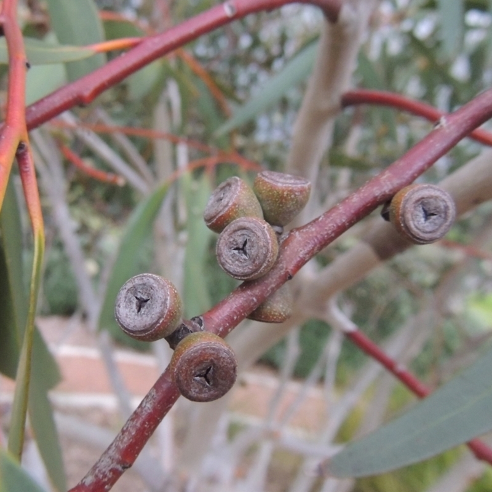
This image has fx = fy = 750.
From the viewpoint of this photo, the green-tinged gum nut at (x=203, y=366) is 0.088 meters away.
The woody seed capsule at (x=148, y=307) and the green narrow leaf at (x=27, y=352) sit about 0.019 meters from each other.
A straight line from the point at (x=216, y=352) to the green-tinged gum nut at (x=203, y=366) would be 0.002 meters long.
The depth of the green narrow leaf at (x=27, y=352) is 0.098 meters.
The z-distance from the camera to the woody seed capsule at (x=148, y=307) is 0.091 meters.
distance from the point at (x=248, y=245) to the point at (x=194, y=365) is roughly 0.017 meters
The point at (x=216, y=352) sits 0.088 meters from the camera.
